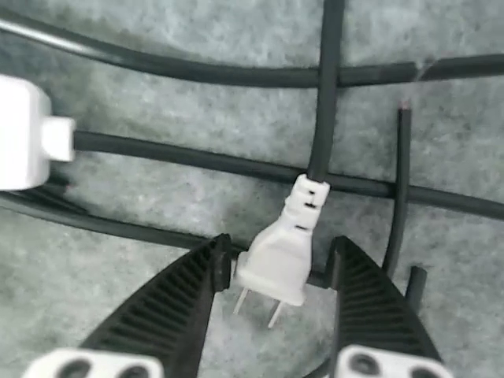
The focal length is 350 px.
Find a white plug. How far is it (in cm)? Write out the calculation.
Position in the image: (273, 269)
Opposite edges: (252, 243), (311, 256)
Apparent span = √((311 - 252)² + (256 - 243)²) = 60 px
Real span ≈ 1.8 cm
Depth = focal length · real span / apparent span = 350 · 1.8 / 60 = 10.5 cm
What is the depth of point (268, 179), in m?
0.107
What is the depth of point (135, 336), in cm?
8.2
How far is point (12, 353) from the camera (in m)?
0.133
